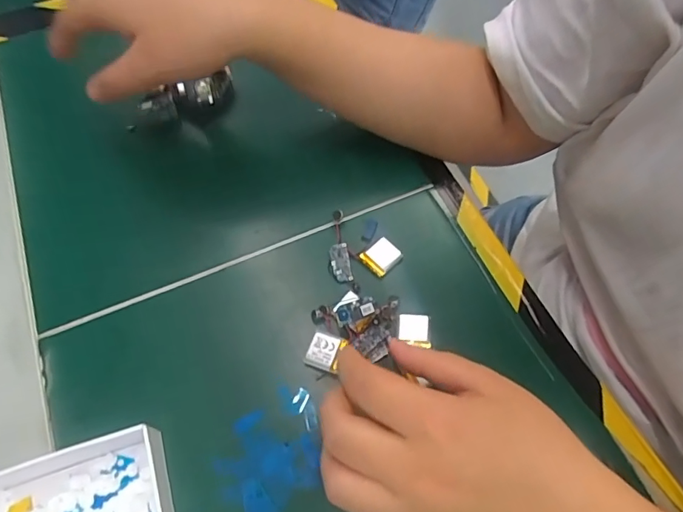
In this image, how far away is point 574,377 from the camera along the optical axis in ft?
0.936

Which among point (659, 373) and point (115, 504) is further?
point (659, 373)

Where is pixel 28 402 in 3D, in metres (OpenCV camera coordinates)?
(-0.185, 0.087, 0.279)

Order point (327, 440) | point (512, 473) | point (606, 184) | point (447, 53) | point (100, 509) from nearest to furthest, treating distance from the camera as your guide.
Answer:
1. point (512, 473)
2. point (327, 440)
3. point (100, 509)
4. point (606, 184)
5. point (447, 53)

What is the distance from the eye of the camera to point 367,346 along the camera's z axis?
11.26 inches

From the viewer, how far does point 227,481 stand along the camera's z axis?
258mm

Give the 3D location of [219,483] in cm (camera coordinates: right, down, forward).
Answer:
(-6.7, 12.5, 25.7)

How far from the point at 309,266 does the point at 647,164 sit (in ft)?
0.665

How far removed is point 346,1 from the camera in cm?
71.6

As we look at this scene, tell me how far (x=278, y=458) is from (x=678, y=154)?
257 millimetres

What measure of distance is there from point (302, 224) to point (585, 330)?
236 mm

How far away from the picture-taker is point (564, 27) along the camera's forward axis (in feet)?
0.870

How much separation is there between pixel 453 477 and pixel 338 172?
248mm

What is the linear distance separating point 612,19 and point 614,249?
0.130 m

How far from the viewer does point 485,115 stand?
0.339 metres

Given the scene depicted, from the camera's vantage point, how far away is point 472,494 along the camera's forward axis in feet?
0.635

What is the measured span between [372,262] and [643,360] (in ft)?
0.594

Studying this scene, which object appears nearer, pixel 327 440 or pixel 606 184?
pixel 327 440

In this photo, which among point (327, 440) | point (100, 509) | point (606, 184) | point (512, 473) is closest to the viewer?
point (512, 473)

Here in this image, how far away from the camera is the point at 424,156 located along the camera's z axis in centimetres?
35.3

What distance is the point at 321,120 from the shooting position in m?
0.367

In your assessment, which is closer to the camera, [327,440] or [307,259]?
[327,440]

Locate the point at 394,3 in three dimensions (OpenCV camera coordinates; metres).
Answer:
(0.081, -0.386, 0.719)
